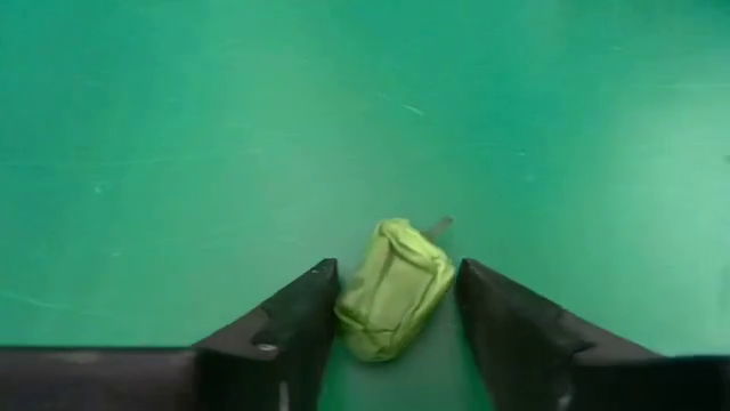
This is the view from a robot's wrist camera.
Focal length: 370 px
Q: The point at (x=62, y=183) or the point at (x=495, y=313): which one is nearer the camera?
A: point at (x=495, y=313)
Q: distance camera the point at (x=34, y=291)
In inches, please. Just the number.
A: 4.6
Q: depth of the point at (x=387, y=341)
In inches, please. Just the number.
A: 3.6
Q: Could you tell me how far apart the point at (x=62, y=183) and the point at (x=139, y=217) really are? In inches, please. Just the number.
A: 1.5
Q: Estimate depth: the point at (x=139, y=217). In inches, please. Just the number.
A: 5.0
Q: The point at (x=528, y=349) and the point at (x=243, y=133): which is further from the camera?
A: point at (x=243, y=133)
